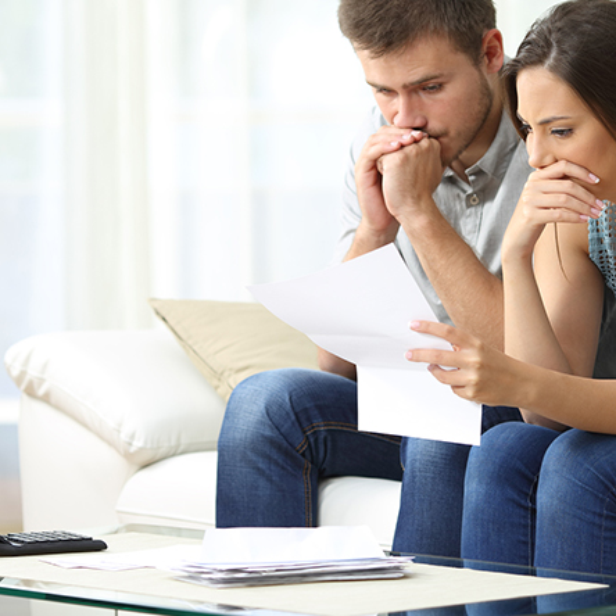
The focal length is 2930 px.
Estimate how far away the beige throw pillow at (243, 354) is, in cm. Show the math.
Opposite edges: (149, 299), (317, 367)
Physical size ≈ 25.9 cm
Size in pixels = √((317 - 149)² + (367 - 299)²) = 181 px
Depth = focal length · physical size / size in pixels = 2930 · 25.9 / 181 = 419.3 cm
